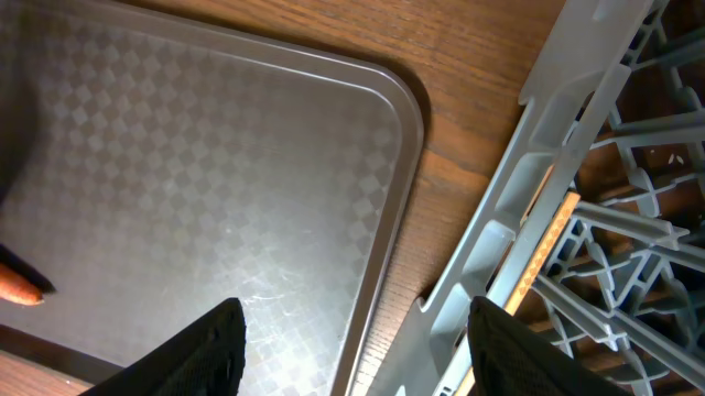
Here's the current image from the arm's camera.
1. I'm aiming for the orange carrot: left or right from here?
left
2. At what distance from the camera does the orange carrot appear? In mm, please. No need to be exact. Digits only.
293
